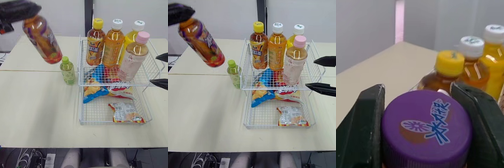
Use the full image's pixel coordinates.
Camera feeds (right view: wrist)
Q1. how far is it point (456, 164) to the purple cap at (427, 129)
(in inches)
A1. 0.5in or so.

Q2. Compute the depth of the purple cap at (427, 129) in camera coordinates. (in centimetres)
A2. Depth: 7.5cm.

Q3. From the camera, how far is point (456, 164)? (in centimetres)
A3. Estimated at 7.1cm.

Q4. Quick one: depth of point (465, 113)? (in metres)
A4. It's 0.082m away.

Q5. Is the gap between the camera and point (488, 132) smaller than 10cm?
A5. Yes.

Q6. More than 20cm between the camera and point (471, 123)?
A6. No.

